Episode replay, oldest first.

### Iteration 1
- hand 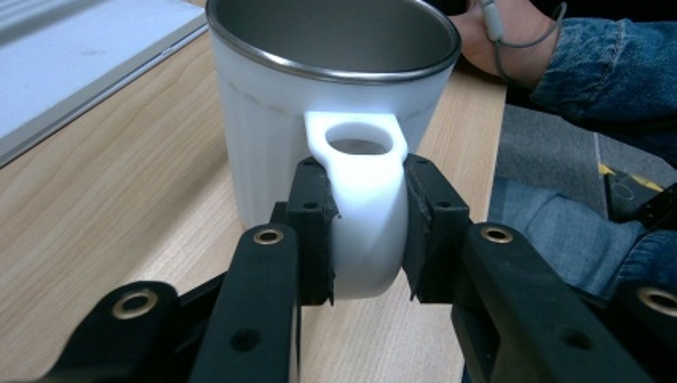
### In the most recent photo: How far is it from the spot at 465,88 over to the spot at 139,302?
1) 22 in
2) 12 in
2


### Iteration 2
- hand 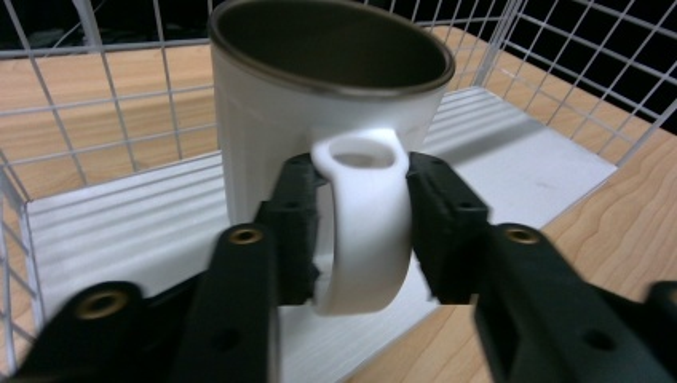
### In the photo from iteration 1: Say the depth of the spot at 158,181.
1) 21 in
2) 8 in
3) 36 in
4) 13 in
2

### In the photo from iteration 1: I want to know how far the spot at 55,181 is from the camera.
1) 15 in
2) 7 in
2

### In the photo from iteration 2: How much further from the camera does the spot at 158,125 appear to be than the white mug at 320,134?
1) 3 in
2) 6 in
2

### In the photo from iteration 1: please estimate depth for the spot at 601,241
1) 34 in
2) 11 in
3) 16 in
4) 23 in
2

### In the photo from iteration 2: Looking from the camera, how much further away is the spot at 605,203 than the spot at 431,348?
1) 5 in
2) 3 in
1

